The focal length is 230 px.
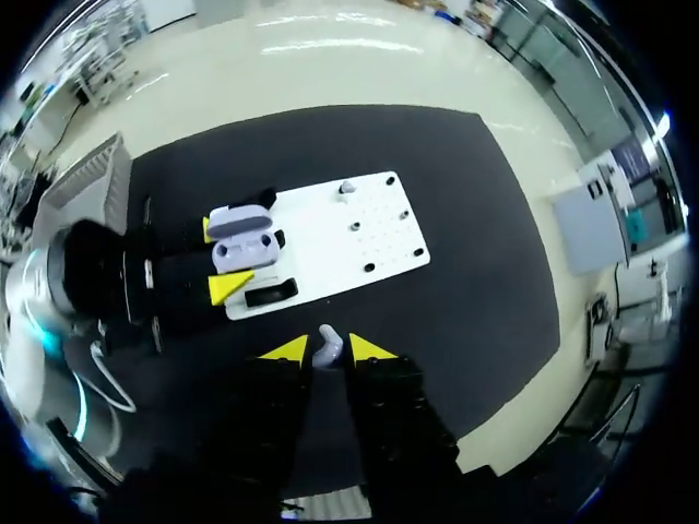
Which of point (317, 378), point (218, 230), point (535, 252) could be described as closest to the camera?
point (218, 230)

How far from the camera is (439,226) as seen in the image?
348 millimetres

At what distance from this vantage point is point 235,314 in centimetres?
26.8

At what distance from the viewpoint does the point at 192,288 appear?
14.6 cm

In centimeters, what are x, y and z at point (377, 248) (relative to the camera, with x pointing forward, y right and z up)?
(32.0, 5.7, 0.9)

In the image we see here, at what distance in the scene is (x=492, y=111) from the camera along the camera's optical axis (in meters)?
0.57

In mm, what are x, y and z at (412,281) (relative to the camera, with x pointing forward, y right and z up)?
(318, 108, -38)

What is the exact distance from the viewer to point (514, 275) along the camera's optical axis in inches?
13.87

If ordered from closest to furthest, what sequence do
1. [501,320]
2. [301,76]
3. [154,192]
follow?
[154,192], [501,320], [301,76]

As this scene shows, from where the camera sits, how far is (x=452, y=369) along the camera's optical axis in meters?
0.29

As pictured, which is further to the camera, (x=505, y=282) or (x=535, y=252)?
(x=535, y=252)

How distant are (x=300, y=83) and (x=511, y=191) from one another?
542mm

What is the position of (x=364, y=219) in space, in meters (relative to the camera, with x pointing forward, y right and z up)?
(0.328, 0.040, 0.050)

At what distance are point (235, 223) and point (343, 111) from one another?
1.185ft

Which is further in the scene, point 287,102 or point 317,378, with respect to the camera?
point 287,102

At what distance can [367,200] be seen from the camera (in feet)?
1.11

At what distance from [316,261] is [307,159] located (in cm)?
16.6

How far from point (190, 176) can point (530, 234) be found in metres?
0.69

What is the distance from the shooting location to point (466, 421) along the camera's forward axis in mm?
271

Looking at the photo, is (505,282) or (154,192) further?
(505,282)

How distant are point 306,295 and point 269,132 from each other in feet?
0.93

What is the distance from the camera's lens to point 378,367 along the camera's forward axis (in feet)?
0.29

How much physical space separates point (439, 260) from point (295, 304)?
0.22m
